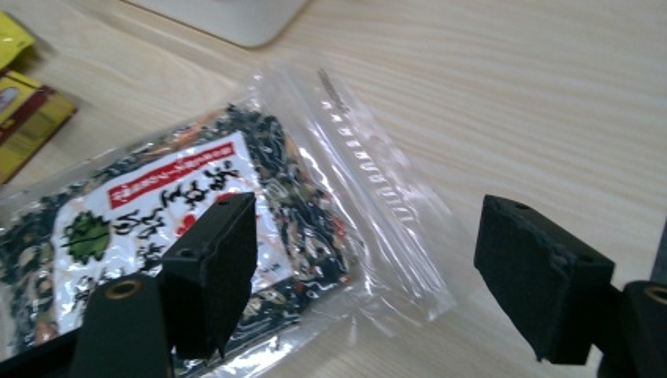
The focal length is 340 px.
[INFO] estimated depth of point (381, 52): 9.5 inches
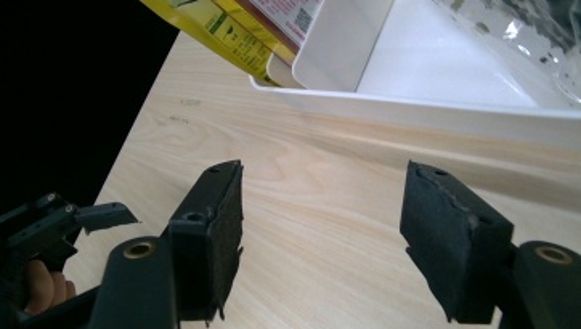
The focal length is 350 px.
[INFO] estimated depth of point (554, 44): 5.6 inches
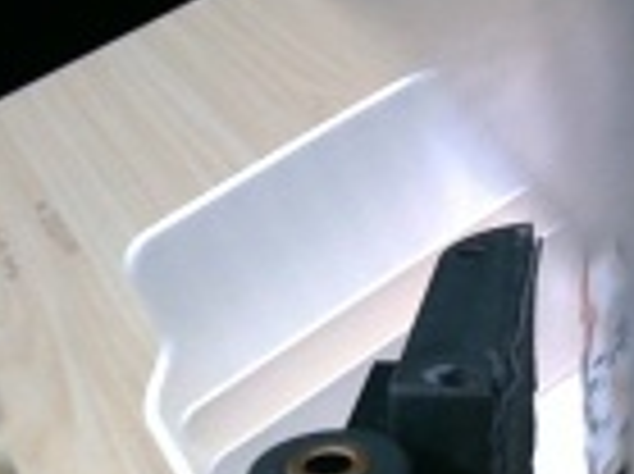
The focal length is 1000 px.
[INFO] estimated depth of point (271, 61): 21.4 inches
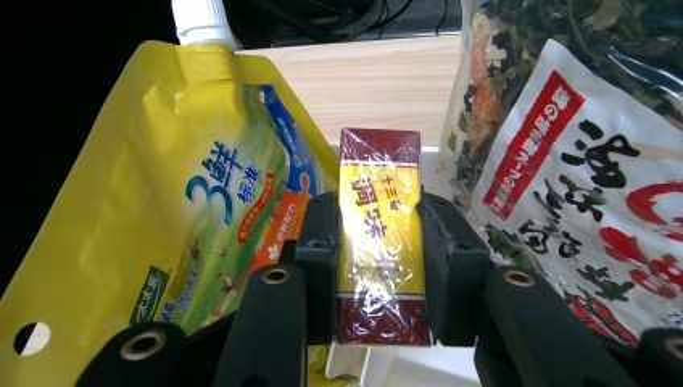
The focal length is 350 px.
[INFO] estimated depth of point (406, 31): 50.3 inches
